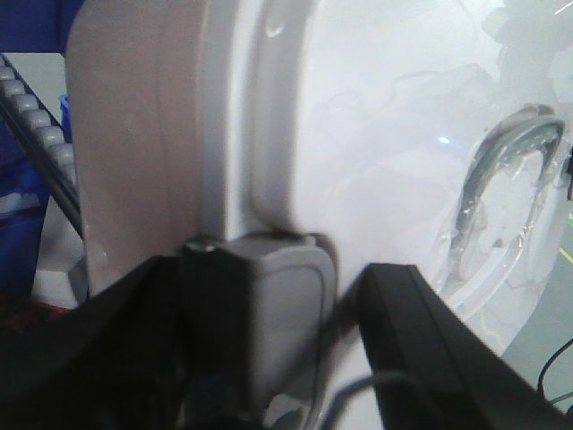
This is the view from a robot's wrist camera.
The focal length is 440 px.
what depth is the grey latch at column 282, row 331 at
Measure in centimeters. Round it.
Approximately 9 cm
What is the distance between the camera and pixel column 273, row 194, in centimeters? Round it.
Approximately 10 cm
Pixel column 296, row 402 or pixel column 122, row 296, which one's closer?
Pixel column 122, row 296
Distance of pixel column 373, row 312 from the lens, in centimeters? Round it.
Approximately 10 cm
